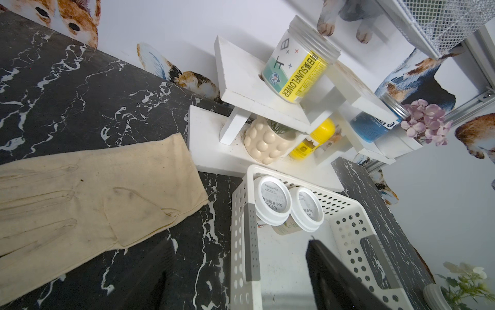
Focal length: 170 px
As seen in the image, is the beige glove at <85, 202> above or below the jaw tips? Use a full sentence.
In the image, the beige glove at <85, 202> is above the jaw tips.
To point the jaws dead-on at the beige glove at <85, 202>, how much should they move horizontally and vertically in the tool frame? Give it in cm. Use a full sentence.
The alignment correction needed for the beige glove at <85, 202> in the gripper's own frame is 18 cm left and 5 cm down.
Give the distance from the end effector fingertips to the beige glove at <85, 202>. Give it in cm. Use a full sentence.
Distance from the claw tips to the beige glove at <85, 202> is estimated at 20 cm.
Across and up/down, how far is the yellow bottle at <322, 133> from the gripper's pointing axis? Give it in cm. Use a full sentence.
To center the yellow bottle at <322, 133> on the tool axis, the gripper moves 19 cm right and 6 cm down.
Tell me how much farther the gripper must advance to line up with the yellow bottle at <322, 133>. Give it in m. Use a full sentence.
Moving straight along its axis, the tool tip reaches the level of the yellow bottle at <322, 133> after 0.32 m.
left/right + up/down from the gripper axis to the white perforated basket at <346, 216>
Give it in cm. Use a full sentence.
Aligning the claw with the white perforated basket at <346, 216> in the gripper's own frame takes 24 cm right and 21 cm down.
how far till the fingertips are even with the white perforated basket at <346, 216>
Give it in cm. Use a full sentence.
Along where the gripper points, the separation between its tips and the white perforated basket at <346, 216> is 22 cm.
